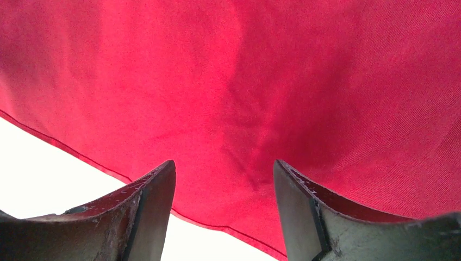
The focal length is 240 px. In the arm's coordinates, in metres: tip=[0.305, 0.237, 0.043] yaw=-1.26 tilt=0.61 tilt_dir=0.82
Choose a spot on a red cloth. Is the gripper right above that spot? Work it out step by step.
Red cloth: at (219, 85)
Where the gripper would land: (236, 149)
Error right in the picture ≈ -0.012 m
Error up in the picture ≈ 0.046 m
Picture right, in the arm's axes = (cos(yaw), sin(yaw)) = (cos(-1.26), sin(-1.26)) = (0.306, -0.952)
Picture up, in the arm's axes = (-sin(yaw), cos(yaw)) = (0.952, 0.306)
Move = error right * picture right + error up * picture up = -0.012 * (0.306, -0.952) + 0.046 * (0.952, 0.306) = (0.040, 0.026) m
Goal = tip + move = (0.305, 0.237) + (0.040, 0.026) = (0.345, 0.263) m
Distance to move = sqrt(0.040^2 + 0.026^2) = 0.048 m
Lined up (within 0.02 m)? 0.048 >= 0.02, so no
